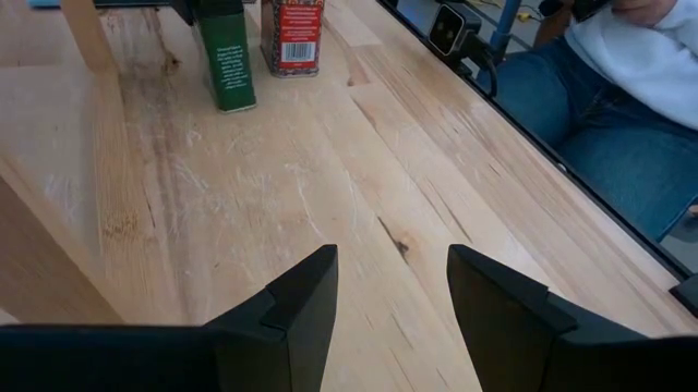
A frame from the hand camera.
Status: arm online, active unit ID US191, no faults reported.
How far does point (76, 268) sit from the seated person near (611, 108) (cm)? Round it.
about 72 centimetres

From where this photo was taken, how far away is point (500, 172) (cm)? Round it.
about 31 centimetres

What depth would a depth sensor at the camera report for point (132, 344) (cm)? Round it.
about 3 centimetres

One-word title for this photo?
Workbench

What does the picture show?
A black gripper is over a wooden tabletop with a green container and a red one near the top, while a person in jeans sits at the right.

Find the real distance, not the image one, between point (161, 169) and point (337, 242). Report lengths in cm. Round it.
about 14 centimetres

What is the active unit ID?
The active unit ID is US191.

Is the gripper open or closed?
The gripper is open.

